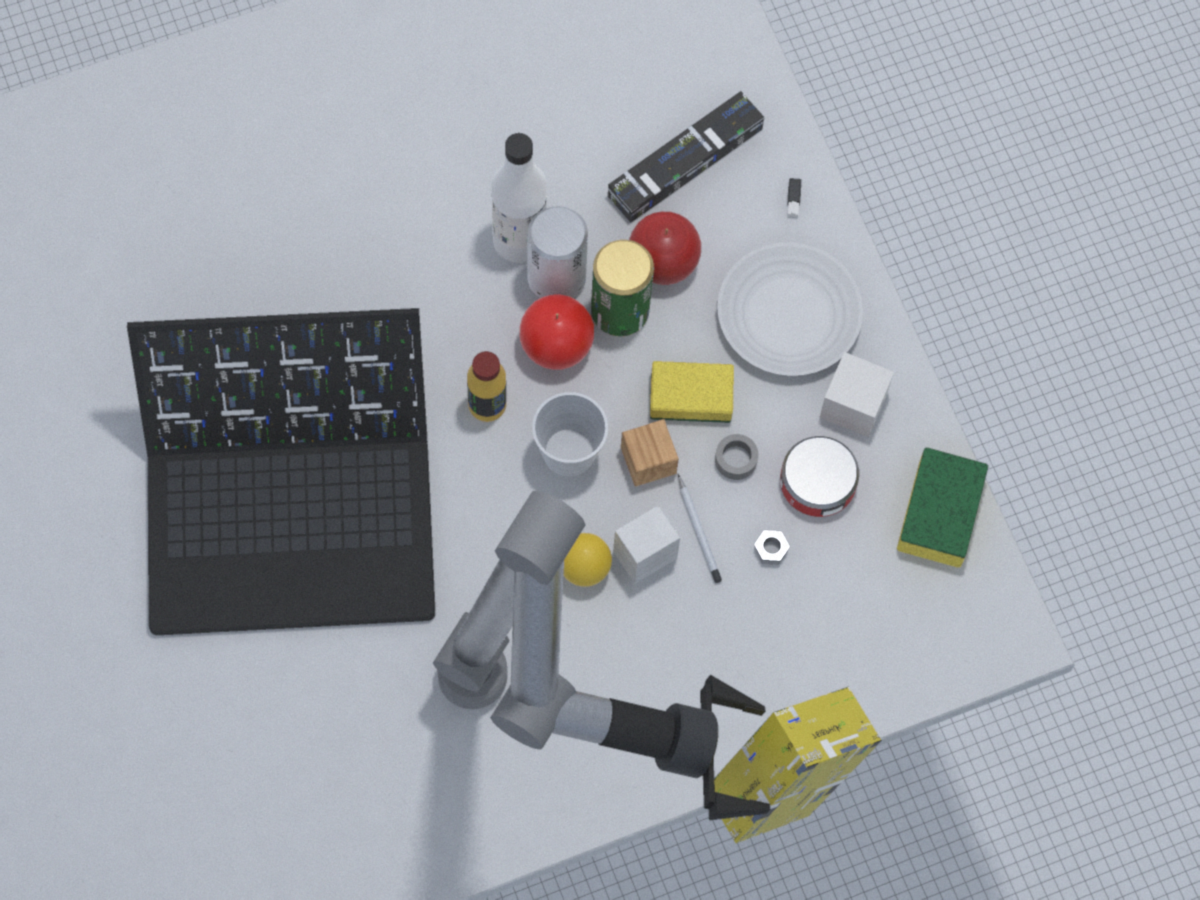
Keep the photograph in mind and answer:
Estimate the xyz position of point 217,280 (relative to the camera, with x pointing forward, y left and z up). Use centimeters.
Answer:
(318.9, 43.1, 19.1)

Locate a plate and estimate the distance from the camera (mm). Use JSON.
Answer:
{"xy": [790, 308], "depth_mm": 3189}

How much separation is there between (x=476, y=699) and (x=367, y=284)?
512 millimetres

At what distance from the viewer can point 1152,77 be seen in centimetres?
413.9

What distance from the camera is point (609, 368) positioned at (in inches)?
124.48

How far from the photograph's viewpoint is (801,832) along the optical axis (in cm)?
372.0

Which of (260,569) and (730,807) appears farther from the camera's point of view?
(260,569)

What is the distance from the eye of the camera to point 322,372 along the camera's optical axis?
9.944 ft

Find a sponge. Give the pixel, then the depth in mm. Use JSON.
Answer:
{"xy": [692, 391], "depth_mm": 3121}

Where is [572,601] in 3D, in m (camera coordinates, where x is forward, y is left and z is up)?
(3.062, 0.030, -0.164)

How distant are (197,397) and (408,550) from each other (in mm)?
280

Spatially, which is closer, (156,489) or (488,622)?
(488,622)

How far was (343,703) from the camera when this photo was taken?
3015 millimetres

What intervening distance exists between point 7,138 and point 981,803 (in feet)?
5.000

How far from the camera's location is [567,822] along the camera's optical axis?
9.759 feet

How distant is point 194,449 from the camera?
3.096 meters

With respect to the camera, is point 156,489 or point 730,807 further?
point 156,489

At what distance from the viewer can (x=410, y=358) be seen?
302.6 centimetres

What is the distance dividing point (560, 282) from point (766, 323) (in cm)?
24.0
